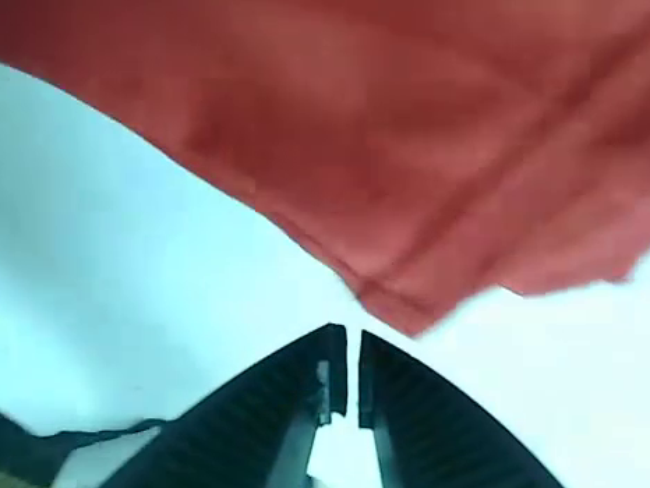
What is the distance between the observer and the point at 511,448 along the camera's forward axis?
0.092 m

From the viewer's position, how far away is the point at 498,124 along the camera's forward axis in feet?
0.487

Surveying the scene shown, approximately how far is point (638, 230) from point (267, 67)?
0.101 m

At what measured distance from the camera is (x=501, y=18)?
13.5 cm

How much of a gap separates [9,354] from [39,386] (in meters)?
0.017

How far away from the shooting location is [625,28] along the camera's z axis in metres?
0.130

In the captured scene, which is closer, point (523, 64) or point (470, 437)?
point (470, 437)

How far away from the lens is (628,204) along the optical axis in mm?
151

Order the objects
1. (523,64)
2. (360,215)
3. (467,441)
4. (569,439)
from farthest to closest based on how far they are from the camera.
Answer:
(569,439) → (360,215) → (523,64) → (467,441)

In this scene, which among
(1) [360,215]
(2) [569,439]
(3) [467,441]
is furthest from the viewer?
(2) [569,439]

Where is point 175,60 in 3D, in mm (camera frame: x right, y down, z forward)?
(-36, -44, 157)

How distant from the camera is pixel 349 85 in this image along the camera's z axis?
0.151 metres

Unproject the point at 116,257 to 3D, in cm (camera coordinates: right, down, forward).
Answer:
(-6.3, 0.4, 19.9)

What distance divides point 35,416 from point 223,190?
0.473 ft

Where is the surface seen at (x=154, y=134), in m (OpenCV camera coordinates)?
(-0.044, -0.029, 0.170)

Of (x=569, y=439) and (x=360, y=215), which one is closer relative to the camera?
(x=360, y=215)

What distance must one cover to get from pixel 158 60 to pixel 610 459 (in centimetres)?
18.7

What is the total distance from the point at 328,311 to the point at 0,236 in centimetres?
10.4

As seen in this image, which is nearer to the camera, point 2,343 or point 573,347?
point 573,347

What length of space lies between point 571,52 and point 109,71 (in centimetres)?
11.1

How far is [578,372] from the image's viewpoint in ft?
0.613

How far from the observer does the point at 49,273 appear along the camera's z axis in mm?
210

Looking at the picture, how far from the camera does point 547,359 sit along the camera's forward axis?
186 mm
